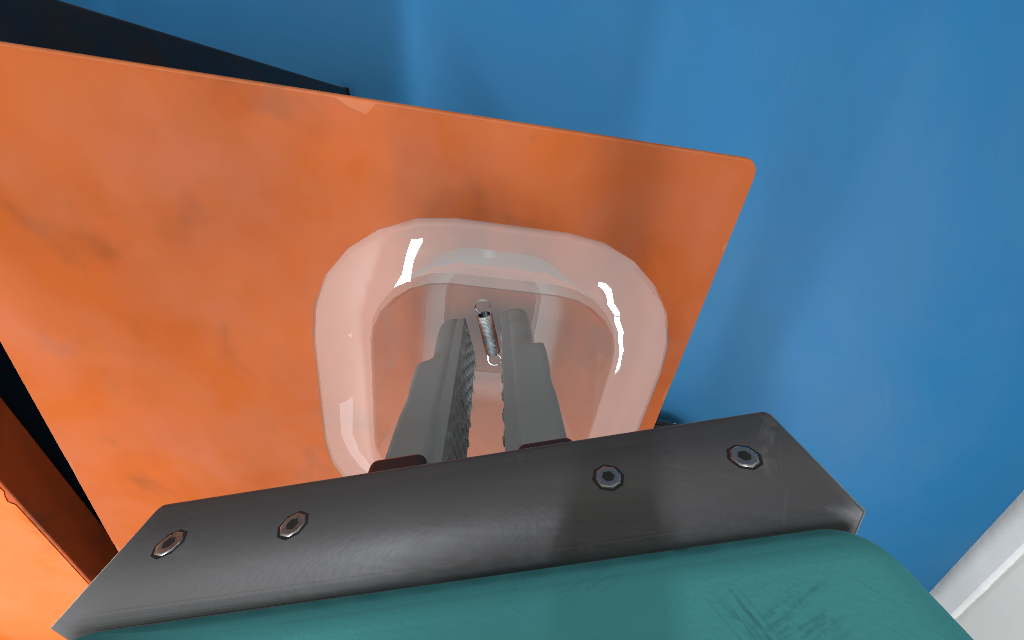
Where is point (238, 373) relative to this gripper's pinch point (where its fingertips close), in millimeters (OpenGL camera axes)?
(-114, -18, -14)

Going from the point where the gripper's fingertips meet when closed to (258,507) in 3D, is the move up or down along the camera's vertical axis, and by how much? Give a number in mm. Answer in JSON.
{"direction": "down", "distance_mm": 26}

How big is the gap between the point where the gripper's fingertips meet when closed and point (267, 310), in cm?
9.3

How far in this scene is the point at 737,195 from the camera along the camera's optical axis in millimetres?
140

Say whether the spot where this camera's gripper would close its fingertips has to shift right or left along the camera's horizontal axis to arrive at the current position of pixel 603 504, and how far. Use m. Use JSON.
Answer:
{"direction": "right", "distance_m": 0.023}

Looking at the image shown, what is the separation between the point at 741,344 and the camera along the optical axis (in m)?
1.010

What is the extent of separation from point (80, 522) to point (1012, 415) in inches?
82.91

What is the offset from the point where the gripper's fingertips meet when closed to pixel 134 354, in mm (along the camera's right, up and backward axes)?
(-154, -9, -8)

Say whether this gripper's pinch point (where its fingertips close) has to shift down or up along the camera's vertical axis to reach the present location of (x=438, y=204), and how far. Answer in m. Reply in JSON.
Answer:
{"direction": "up", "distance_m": 0.049}

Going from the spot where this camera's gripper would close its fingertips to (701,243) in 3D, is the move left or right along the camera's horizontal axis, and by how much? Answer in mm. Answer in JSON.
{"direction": "right", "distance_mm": 87}

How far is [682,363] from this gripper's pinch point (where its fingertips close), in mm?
1011

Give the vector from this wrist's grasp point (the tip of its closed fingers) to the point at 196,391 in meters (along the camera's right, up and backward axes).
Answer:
(-0.136, -0.027, -0.018)

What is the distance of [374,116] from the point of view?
123 millimetres

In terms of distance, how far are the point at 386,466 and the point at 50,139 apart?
0.162 m

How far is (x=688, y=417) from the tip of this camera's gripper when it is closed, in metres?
1.152

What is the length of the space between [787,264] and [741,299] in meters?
0.129

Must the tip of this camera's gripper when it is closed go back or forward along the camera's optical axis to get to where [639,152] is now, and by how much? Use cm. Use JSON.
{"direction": "back", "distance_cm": 2.0}

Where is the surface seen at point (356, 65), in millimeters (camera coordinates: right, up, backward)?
(-292, 478, -690)

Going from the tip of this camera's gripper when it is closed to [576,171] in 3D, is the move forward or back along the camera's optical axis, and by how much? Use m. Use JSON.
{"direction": "back", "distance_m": 0.018}

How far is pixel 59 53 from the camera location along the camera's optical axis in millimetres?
113
